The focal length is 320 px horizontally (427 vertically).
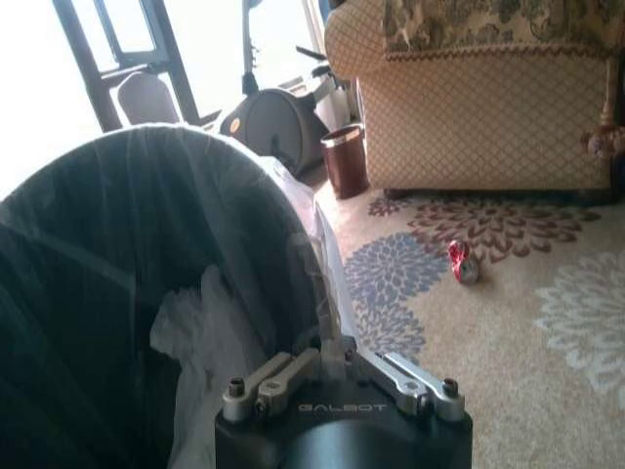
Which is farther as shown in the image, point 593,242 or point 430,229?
point 430,229

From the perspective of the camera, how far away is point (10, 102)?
200.5cm

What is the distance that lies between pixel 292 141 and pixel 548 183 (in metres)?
1.550

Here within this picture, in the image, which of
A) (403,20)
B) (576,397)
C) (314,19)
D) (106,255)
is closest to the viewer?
(106,255)

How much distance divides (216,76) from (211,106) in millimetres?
208

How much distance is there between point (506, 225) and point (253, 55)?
164.0 cm

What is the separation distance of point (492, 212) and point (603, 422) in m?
0.658

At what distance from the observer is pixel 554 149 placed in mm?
908

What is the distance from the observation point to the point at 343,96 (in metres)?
3.101

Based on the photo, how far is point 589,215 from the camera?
88.8 cm

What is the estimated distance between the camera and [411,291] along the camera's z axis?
900 millimetres

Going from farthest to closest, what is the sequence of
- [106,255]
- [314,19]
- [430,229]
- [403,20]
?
[314,19] > [430,229] > [403,20] > [106,255]

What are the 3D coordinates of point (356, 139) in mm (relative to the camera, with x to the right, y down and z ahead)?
(208, -379, 1579)

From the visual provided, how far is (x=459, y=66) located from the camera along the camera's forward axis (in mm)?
1061

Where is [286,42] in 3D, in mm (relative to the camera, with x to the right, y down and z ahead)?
(-275, -1424, 3027)

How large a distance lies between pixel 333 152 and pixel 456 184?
635 mm

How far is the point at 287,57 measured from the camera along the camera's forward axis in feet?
10.053

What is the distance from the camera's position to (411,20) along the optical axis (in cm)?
96.2

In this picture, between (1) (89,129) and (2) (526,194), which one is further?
(1) (89,129)

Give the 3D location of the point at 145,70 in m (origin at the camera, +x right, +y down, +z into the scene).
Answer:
(-1.312, -0.980, 2.422)

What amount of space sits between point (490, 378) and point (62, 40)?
9.501 feet

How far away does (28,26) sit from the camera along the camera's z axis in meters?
2.058

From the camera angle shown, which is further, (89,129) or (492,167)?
(89,129)
